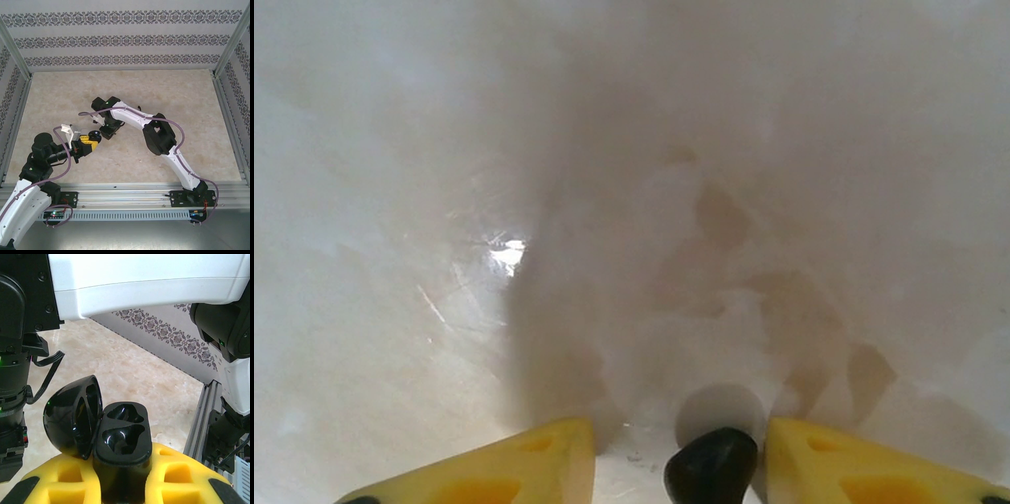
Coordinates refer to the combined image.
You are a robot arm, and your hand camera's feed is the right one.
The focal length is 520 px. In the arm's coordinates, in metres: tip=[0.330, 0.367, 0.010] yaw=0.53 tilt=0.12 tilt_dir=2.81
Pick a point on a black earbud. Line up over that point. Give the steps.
Black earbud: at (711, 482)
Going straight down, the gripper lands at: (681, 443)
Error right in the picture: about 0.005 m
Error up in the picture: about -0.001 m
Picture right, in the arm's axes = (cos(yaw), sin(yaw)) = (cos(0.53), sin(0.53)) = (0.863, 0.506)
Picture up, in the arm's axes = (-sin(yaw), cos(yaw)) = (-0.506, 0.863)
Move = error right * picture right + error up * picture up = 0.005 * (0.863, 0.506) + (-0.001) * (-0.506, 0.863) = (0.005, 0.002) m
New position = tip + move = (0.330, 0.367) + (0.005, 0.002) = (0.335, 0.369) m
Length of the move = sqrt(0.005^2 + 0.002^2) = 0.005 m
Lined up before moving (within 0.02 m)? 0.005 < 0.02, so yes
